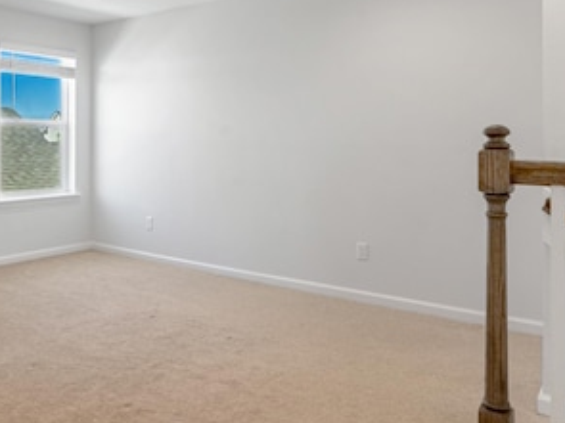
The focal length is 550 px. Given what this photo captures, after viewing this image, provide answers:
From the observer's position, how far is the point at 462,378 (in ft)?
9.94

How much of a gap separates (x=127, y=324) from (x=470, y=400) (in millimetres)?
1970

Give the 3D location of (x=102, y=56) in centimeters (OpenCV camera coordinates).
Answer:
(-189, -163, 547)

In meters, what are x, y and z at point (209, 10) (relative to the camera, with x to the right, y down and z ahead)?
(-0.66, -1.81, 4.76)

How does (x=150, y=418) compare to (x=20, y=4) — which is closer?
(x=150, y=418)

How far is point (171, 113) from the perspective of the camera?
5075 mm

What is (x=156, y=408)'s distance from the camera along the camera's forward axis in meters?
2.52

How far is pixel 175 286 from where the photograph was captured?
4507 mm

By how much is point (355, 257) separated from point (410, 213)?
540 mm

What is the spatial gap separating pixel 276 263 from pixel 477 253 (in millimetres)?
1527

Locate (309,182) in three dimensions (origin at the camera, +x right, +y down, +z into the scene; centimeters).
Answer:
(19, -24, 443)

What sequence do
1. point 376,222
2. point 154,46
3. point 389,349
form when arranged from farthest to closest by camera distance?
1. point 154,46
2. point 376,222
3. point 389,349

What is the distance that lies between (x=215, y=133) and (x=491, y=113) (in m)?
2.22

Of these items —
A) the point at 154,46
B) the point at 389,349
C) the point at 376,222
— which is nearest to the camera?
the point at 389,349

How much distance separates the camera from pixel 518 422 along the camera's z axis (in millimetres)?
2575

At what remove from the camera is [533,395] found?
113 inches

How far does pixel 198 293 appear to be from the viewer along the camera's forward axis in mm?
4328

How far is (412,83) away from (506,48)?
0.61m

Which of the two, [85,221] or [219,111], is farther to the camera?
[85,221]

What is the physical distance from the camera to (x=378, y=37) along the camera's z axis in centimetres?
402

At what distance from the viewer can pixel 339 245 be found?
14.3ft

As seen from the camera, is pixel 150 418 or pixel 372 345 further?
pixel 372 345

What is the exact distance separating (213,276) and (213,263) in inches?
5.7
